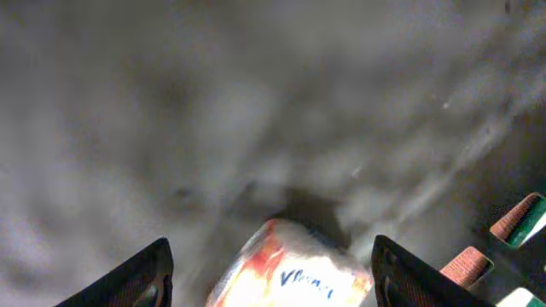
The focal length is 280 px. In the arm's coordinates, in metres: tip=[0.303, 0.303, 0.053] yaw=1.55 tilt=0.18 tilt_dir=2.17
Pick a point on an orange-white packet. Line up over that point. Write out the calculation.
Orange-white packet: pixel (290, 273)
Where the gripper would land: (260, 200)
Error right in the picture ≈ 0.010 m
Error up in the picture ≈ -0.022 m
Picture right, in the arm's axes = (cos(yaw), sin(yaw)) = (cos(1.55), sin(1.55)) = (0.021, 1.000)
Picture up, in the arm's axes = (-sin(yaw), cos(yaw)) = (-1.000, 0.021)
Move = error right · picture right + error up · picture up = 0.010 · (0.021, 1.000) + (-0.022) · (-1.000, 0.021) = (0.022, 0.010) m
Goal = tip + move = (0.303, 0.303) + (0.022, 0.010) = (0.325, 0.313) m
Distance to move = √(0.022² + 0.010²) = 0.024 m
Lined up already (within 0.02 m)? 0.024 ≥ 0.02, so no
